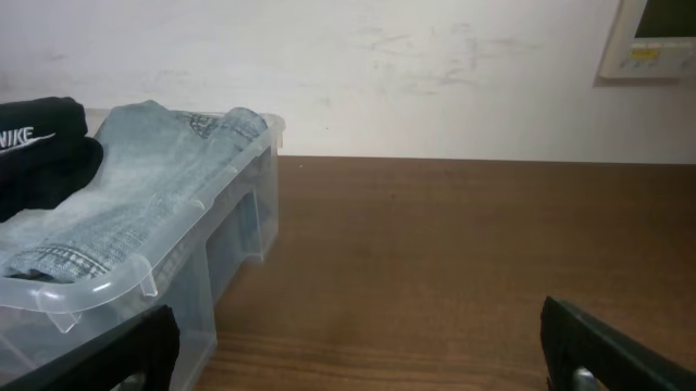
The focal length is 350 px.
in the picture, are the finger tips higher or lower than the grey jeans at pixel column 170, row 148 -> Lower.
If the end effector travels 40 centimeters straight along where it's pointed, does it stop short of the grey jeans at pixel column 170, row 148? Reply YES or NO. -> NO.
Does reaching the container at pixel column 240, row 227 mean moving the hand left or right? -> left
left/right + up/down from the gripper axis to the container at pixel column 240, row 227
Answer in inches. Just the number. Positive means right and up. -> -4.1, -4.1
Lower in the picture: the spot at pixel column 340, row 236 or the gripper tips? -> The gripper tips.
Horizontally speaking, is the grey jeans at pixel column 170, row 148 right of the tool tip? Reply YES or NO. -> NO.
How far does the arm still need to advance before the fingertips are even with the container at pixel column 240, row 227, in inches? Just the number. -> 9.1
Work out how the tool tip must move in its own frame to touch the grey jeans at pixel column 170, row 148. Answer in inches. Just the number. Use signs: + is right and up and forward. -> -6.6, -1.1, 9.9
